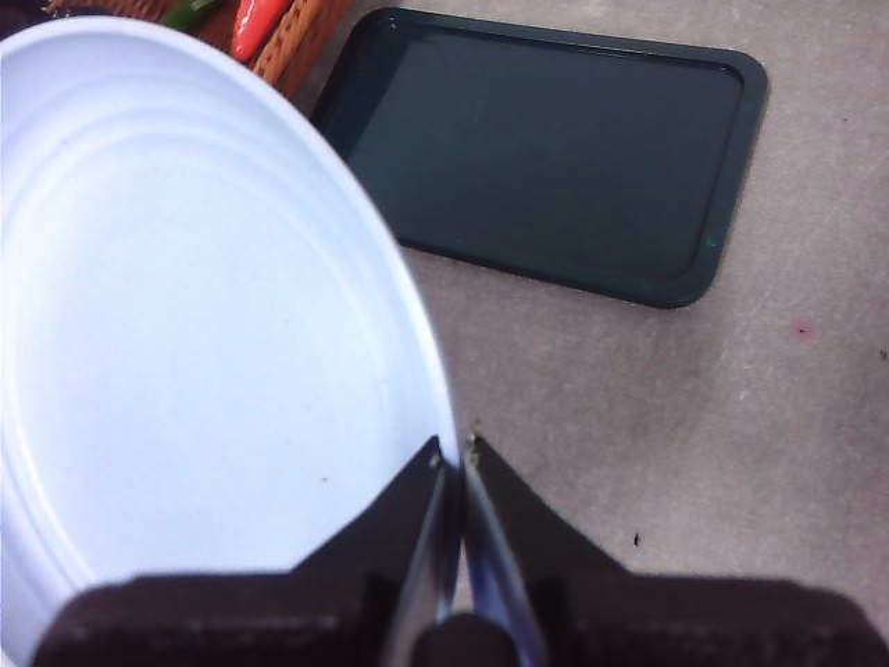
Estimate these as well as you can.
[request] i need the depth for the plate near [224, 374]
(1) 17.0 cm
(2) 24.7 cm
(3) 11.8 cm
[reply] (1)
[request] i need the depth for the pepper near [252, 31]
(1) 179.2 cm
(2) 40.3 cm
(3) 85.0 cm
(4) 19.1 cm
[reply] (2)
[request] i need the depth for the dark tray near [570, 159]
(1) 17.1 cm
(2) 81.6 cm
(3) 37.3 cm
[reply] (3)
[request] How long is the dark tray near [570, 159], measured along its longest visible side?
(1) 15.6 cm
(2) 26.8 cm
[reply] (2)
